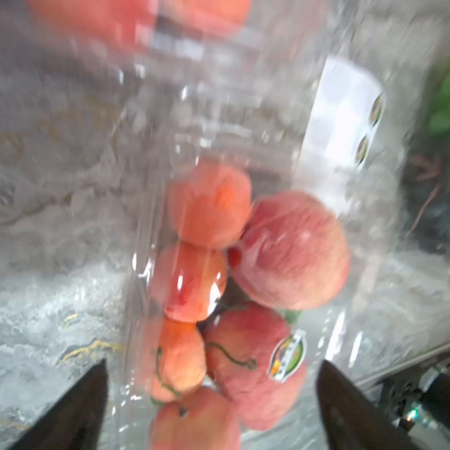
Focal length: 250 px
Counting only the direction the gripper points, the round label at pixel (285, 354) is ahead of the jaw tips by 36 millimeters.
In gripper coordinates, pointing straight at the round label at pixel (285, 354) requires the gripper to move down.
